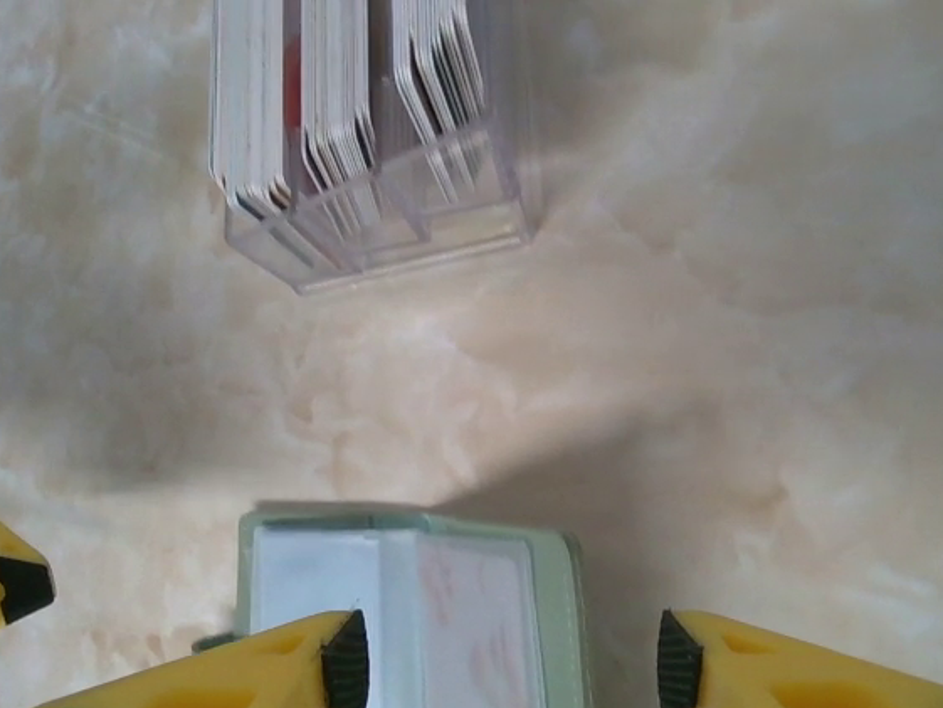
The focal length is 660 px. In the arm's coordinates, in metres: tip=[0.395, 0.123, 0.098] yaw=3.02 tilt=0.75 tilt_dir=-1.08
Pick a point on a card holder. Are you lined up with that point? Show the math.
Card holder: at (478, 641)
Spot straight below the gripper: (673, 574)
Error right in the picture ≈ -0.052 m
Error up in the picture ≈ -0.019 m
Picture right, in the arm's axes = (cos(yaw), sin(yaw)) = (cos(3.02), sin(3.02)) = (-0.993, 0.121)
Picture up, in the arm's axes = (-sin(yaw), cos(yaw)) = (-0.121, -0.993)
Move = error right × picture right + error up × picture up = -0.052 × (-0.993, 0.121) + (-0.019) × (-0.121, -0.993) = (0.054, 0.013) m
New position = tip + move = (0.395, 0.123) + (0.054, 0.013) = (0.449, 0.136) m
Length of the move = √(0.054² + 0.013²) = 0.056 m
Lined up (within 0.02 m)? 0.056 ≥ 0.02, so no
